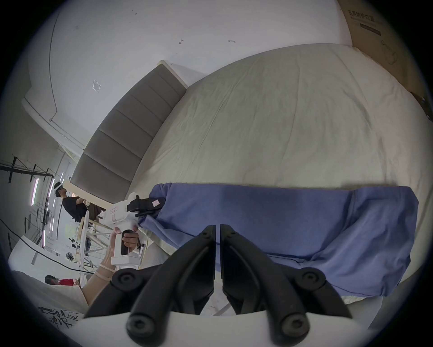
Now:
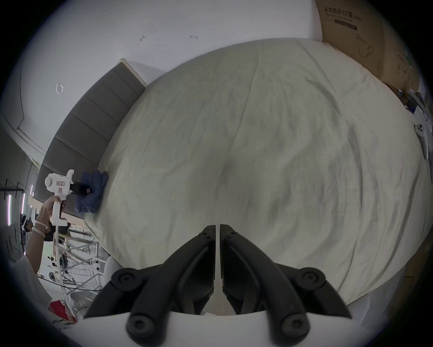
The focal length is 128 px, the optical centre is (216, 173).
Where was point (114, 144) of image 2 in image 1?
[160, 141]
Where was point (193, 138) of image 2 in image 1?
[250, 141]
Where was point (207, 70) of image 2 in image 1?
[252, 76]
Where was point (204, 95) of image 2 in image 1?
[255, 101]
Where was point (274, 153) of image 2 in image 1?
[320, 159]
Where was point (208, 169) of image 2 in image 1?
[266, 168]
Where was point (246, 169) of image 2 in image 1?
[298, 170]
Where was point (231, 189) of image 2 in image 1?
[286, 186]
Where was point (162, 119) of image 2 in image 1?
[215, 121]
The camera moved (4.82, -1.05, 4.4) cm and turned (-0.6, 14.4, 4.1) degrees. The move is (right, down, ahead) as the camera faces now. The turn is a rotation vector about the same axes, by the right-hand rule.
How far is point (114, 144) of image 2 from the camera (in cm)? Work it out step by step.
Match in image 1: (160, 141)
Lens distortion: too large to triangulate
Depth by eye ≈ 50.9 cm
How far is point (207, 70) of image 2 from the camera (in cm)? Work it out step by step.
Match in image 1: (252, 76)
Lens distortion: too large to triangulate
Depth by eye ≈ 42.6 cm
